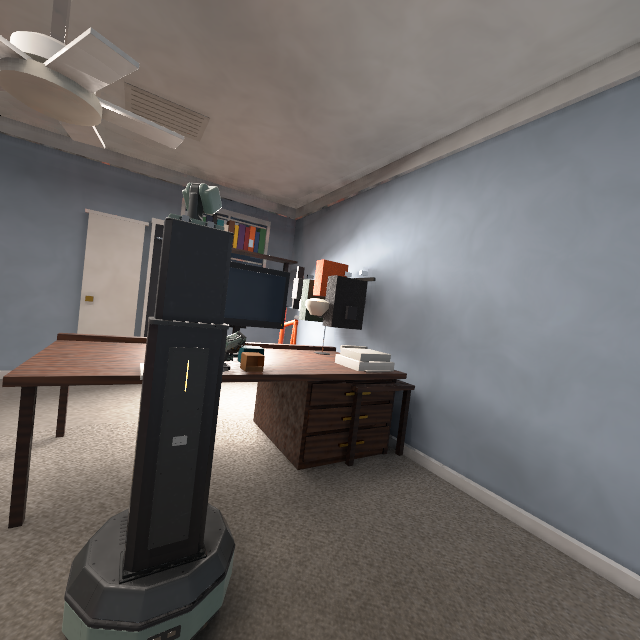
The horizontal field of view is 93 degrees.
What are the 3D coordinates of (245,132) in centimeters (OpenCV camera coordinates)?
(-76.2, -191.7, 311.5)

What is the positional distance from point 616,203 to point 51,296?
5.441 metres

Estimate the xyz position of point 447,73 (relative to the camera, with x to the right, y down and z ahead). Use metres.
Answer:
(0.874, -1.689, 2.088)

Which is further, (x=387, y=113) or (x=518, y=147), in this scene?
(x=387, y=113)

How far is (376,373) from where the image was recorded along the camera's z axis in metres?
2.597

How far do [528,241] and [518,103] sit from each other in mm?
1047

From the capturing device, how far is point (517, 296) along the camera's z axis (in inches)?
86.04

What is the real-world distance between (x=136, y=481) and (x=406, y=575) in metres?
1.337

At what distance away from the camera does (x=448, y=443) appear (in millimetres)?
2540

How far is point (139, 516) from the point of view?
3.355ft

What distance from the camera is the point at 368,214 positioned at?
369.6cm

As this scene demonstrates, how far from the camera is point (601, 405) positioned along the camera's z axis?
1752 millimetres

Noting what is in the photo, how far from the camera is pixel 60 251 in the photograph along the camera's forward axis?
3776mm

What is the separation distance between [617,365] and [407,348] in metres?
1.522

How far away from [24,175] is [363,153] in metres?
3.919

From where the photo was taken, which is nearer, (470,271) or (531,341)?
(531,341)

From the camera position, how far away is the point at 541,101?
211.8 cm

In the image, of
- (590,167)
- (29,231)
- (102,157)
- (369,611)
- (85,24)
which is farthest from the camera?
(102,157)

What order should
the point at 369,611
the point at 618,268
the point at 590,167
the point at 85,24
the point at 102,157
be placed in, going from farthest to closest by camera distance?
the point at 102,157 > the point at 85,24 > the point at 590,167 > the point at 618,268 > the point at 369,611

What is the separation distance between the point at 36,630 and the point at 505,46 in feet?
11.627

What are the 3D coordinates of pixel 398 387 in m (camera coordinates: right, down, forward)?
(0.687, 0.591, 2.668)

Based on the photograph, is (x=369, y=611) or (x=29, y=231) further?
(x=29, y=231)

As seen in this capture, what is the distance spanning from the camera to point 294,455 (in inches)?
94.09
